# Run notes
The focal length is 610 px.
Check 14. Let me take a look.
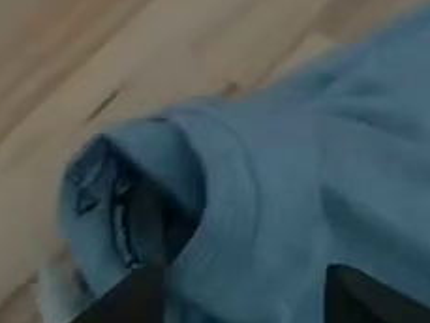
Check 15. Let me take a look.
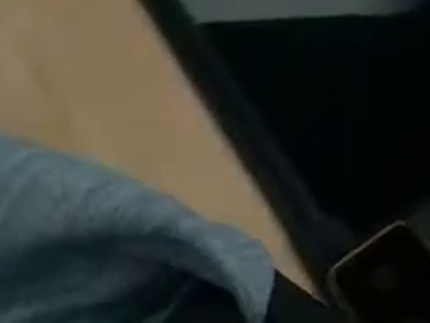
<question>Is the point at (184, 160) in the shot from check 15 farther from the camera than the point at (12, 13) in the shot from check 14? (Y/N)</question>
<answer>N</answer>
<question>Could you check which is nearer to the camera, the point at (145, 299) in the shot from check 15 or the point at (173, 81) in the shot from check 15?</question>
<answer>the point at (145, 299) in the shot from check 15</answer>
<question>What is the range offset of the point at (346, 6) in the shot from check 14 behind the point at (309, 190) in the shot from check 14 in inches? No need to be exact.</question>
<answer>about 2 inches</answer>
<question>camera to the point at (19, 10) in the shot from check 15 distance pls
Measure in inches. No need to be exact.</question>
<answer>about 9 inches</answer>
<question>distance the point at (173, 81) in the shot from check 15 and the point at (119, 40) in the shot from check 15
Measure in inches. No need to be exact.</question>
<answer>about 1 inch</answer>
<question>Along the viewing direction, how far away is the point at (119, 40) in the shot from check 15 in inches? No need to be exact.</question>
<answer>about 10 inches</answer>
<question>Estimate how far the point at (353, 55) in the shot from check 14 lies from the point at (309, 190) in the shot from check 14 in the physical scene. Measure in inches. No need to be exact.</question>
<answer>about 3 inches</answer>
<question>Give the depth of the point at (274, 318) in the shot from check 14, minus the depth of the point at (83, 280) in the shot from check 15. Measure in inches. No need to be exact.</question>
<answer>4 inches</answer>
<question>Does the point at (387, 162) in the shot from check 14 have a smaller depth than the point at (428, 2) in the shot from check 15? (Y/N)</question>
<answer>Y</answer>
